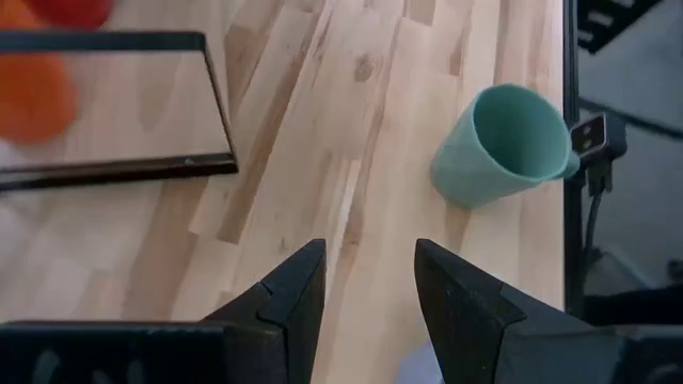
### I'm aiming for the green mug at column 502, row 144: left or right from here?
right

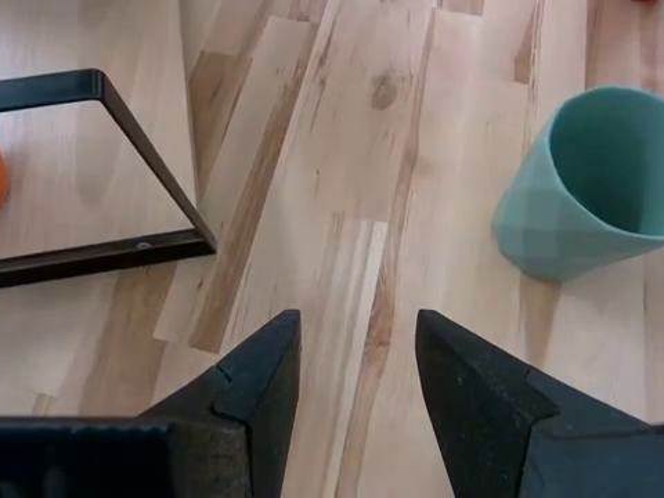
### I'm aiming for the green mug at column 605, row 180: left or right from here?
right

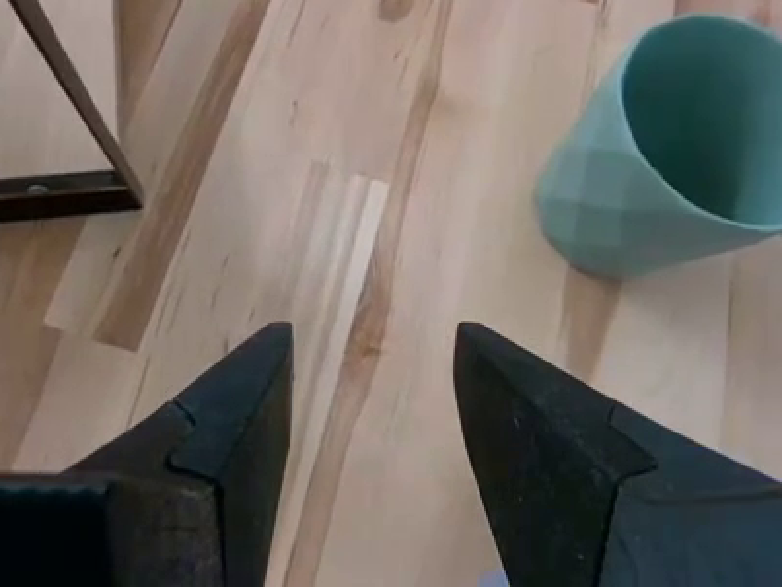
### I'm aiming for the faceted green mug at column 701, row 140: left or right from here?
right

